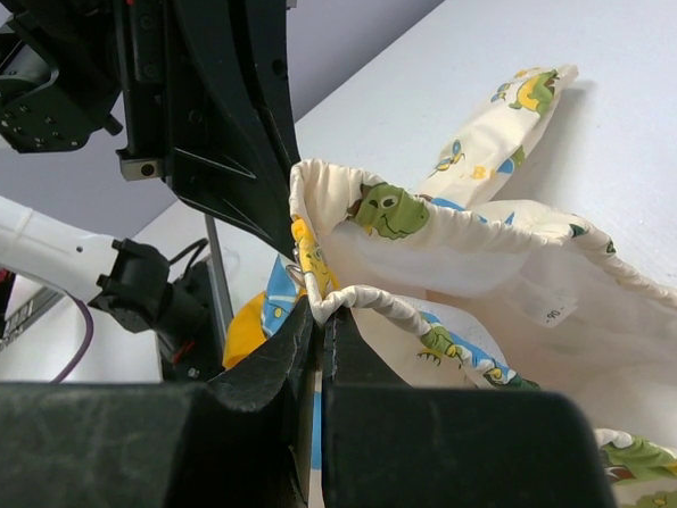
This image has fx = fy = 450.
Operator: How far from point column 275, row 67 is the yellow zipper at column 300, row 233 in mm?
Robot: 83mm
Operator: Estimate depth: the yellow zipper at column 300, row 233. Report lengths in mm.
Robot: The depth is 144mm.
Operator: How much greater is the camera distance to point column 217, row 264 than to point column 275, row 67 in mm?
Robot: 447mm.
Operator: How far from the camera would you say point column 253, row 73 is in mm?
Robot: Maybe 176mm.
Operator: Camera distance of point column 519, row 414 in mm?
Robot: Its depth is about 32mm.
